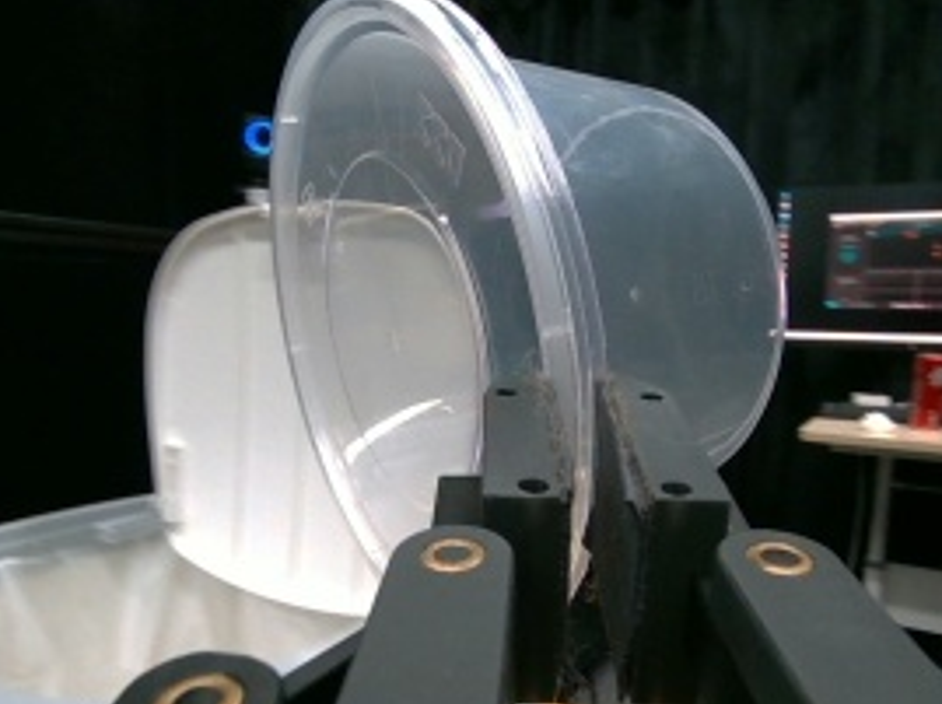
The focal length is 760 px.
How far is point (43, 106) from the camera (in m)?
1.07
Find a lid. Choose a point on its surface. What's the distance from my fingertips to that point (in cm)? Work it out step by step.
Where the fingertips would meet: at (570, 457), depth ≈ 11.2 cm
Lid: at (257, 523), depth ≈ 31.0 cm
Forward = object depth - fingertip depth = 31.0 - 11.2 = 19.8 cm
Right of the fingertips ≈ -11.2 cm
Down from the fingertips ≈ 3.9 cm
Straight-line distance = sqrt(forward^2 + right^2 + down^2) = sqrt(19.8^2 + (-11.2)^2 + 3.9^2) = 23.1 cm
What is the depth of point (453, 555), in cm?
7.4
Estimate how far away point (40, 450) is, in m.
1.10
